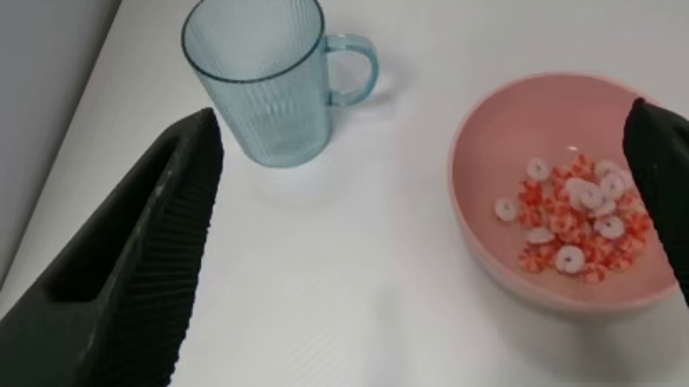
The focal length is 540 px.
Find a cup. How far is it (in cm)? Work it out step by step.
Position in the image: (259, 46)
Endpoints: (198, 3), (331, 118)
Apparent span = sqrt((331 - 198)**2 + (118 - 3)**2) = 176 px
Physical span ~ 11.2 cm
Depth = focal length * physical span / apparent span = 540 * 11.2 / 176 = 34.4 cm
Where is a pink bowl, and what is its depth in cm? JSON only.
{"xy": [549, 113], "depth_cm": 36.0}
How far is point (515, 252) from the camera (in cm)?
34.6
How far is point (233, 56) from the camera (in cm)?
37.3
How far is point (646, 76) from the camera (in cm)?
43.1
